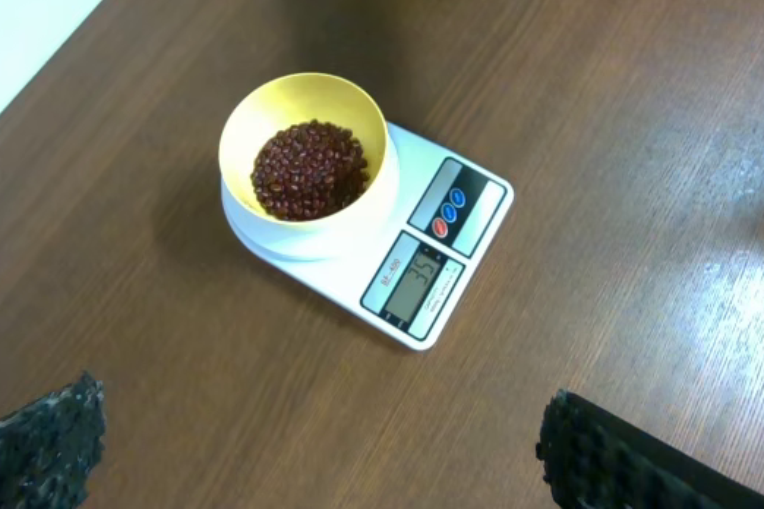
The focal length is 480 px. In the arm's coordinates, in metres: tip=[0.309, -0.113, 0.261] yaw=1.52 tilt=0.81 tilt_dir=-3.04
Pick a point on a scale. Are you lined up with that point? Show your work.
Scale: at (438, 261)
Where the gripper would land if it went straight down: (384, 416)
Gap right in the image ~ 0.044 m
Gap up in the image ~ 0.112 m
Image right, in the arm's axes = (cos(yaw), sin(yaw)) = (cos(1.52), sin(1.52)) = (0.051, 0.999)
Image up, in the arm's axes = (-sin(yaw), cos(yaw)) = (-0.999, 0.051)
Move = gap right * image right + gap up * image up = 0.044 * (0.051, 0.999) + 0.112 * (-0.999, 0.051) = (-0.110, 0.050) m
Target = tip + move = (0.309, -0.113) + (-0.110, 0.050) = (0.199, -0.063) m
Length of the move = sqrt((-0.110)**2 + 0.050**2) = 0.121 m
Lined up (within 0.02 m)? 0.121 >= 0.02, so no
